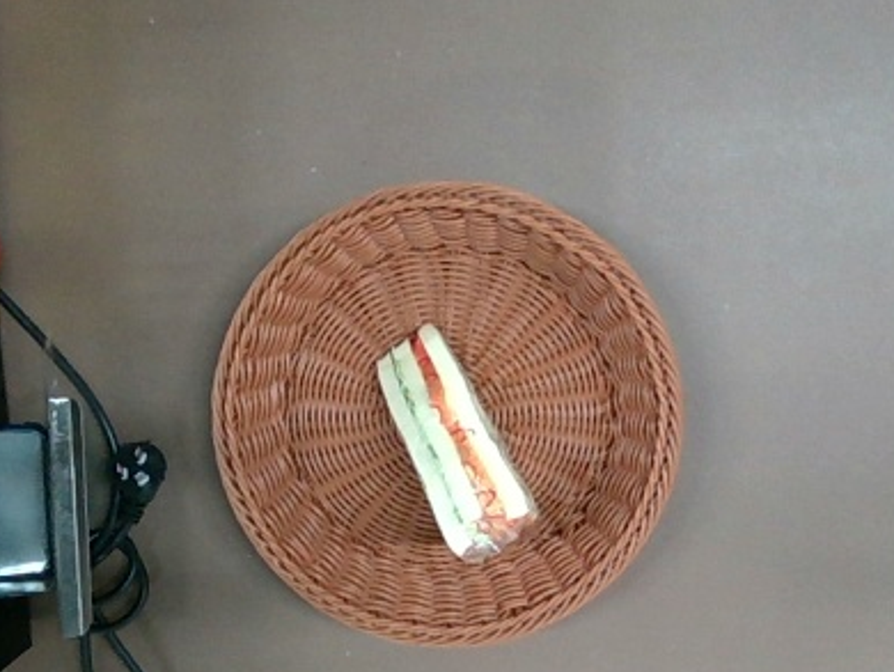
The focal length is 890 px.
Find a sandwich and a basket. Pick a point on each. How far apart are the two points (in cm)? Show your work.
Sandwich: pixel (455, 443), depth ≈ 55.0 cm
Basket: pixel (301, 345), depth ≈ 58.2 cm
Offset in the image plane ≈ 12.0 cm
Depth offset = 58.2 − 55.0 = 3.2 cm
Total distance = √(offset in the image plane² + depth offset²) = √(12.0² + 3.2²) = 12.4 cm
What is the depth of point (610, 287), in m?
0.547
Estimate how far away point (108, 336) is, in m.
0.603
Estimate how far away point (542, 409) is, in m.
0.596
